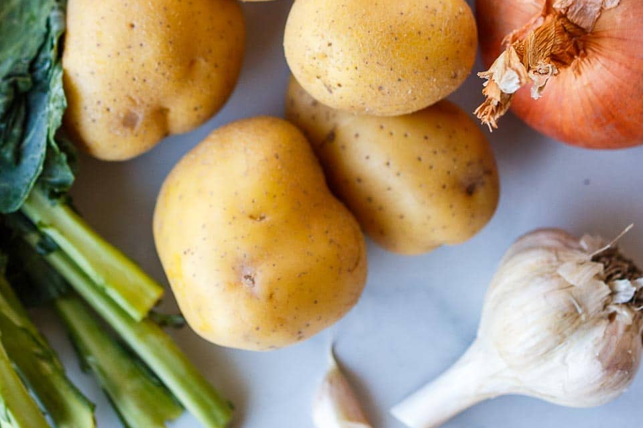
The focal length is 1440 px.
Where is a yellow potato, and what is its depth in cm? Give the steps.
Location: (256, 238)
Edges: (217, 129), (292, 343)
Size in pixels = √((292 − 217)² + (343 − 129)²) = 227 px
Actual size ≈ 6.9 cm
Distance from the camera = focal length × actual size ÷ size in pixels = 1440 × 6.9 ÷ 227 = 43.8 cm
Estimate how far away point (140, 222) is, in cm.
49.2
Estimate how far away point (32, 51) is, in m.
0.458
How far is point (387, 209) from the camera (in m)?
0.450
